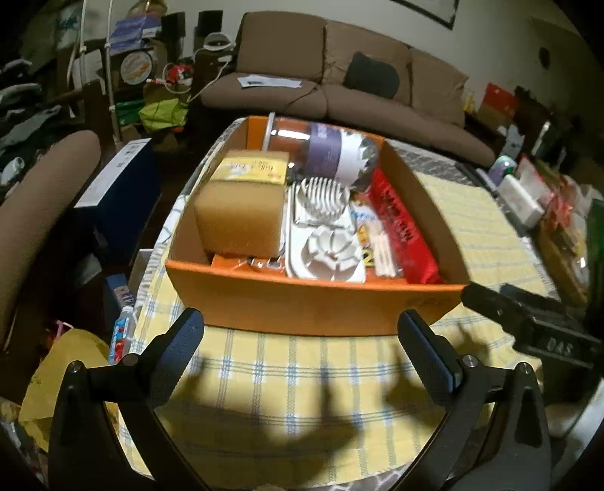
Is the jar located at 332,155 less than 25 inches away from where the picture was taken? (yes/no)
yes
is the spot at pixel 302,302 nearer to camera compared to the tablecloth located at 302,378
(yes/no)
yes
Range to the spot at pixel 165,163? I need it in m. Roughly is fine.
The depth is 1.05 meters.
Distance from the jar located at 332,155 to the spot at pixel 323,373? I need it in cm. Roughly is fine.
Roughly 24 centimeters.
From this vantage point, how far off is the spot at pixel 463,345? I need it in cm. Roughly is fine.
21 centimeters.
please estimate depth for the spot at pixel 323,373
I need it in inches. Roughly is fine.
About 7 inches.
